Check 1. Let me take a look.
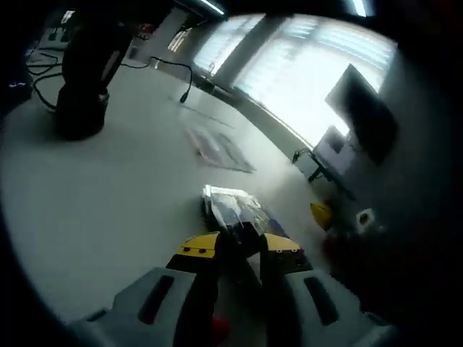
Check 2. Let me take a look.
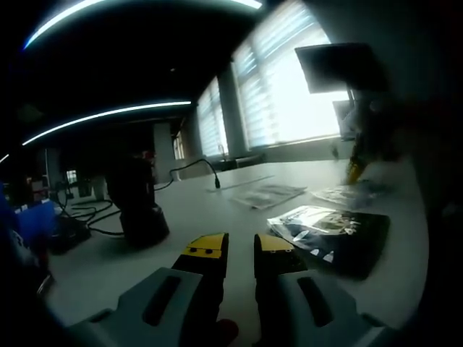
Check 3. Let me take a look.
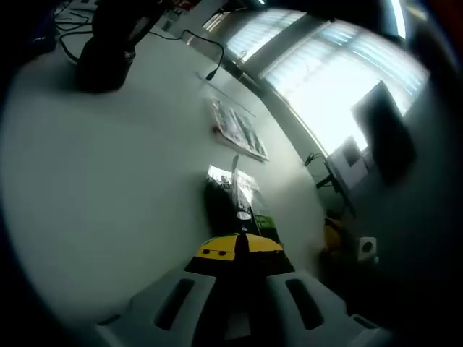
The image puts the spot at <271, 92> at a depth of six feet.
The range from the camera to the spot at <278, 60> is six feet.
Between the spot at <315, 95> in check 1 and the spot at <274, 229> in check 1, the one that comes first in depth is the spot at <274, 229> in check 1.
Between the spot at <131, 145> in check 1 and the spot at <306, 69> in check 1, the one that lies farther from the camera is the spot at <306, 69> in check 1.
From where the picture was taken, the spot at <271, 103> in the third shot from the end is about five feet away.
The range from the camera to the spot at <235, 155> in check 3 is one foot.
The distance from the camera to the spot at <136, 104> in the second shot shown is ten feet.
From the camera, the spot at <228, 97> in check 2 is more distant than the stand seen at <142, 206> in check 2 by eight feet.
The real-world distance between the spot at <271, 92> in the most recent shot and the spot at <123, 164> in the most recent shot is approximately seven feet.
